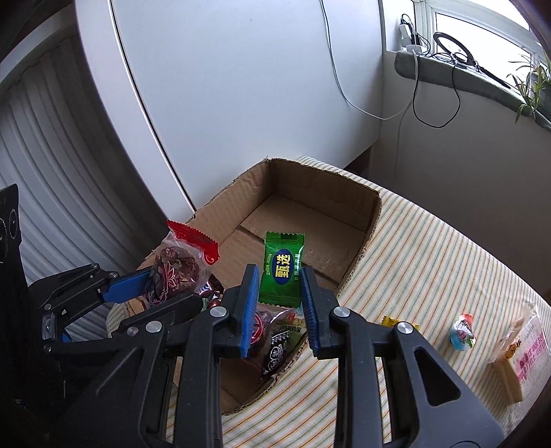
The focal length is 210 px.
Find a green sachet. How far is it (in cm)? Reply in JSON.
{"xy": [280, 283], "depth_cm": 11.3}
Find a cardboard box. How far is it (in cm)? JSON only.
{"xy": [288, 196], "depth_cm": 30.3}
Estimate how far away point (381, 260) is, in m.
0.219
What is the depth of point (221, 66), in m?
0.209
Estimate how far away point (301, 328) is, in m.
0.159
